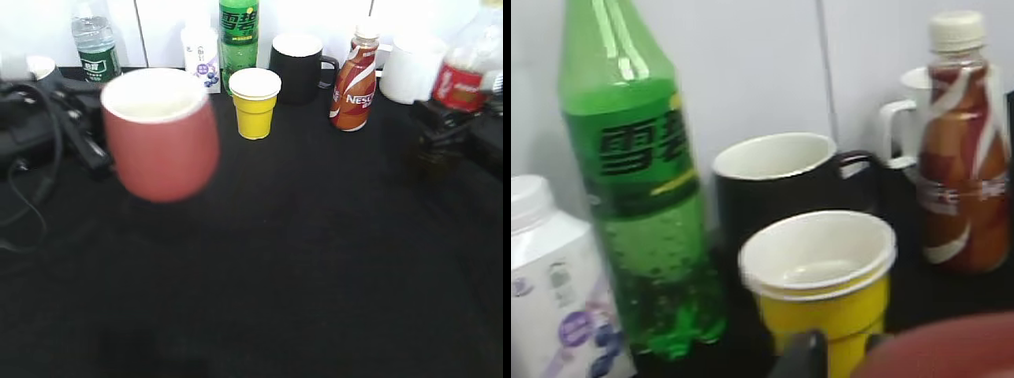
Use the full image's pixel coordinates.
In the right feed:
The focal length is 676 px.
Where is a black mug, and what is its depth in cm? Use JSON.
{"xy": [780, 181], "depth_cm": 40.2}
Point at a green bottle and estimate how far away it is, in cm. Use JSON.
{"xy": [636, 170], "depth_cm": 34.2}
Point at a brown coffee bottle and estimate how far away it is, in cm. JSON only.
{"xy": [962, 155], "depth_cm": 41.3}
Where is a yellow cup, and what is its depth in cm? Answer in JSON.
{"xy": [817, 286], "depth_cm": 29.3}
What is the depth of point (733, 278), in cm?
45.3
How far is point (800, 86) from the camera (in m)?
0.56
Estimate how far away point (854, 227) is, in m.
0.35
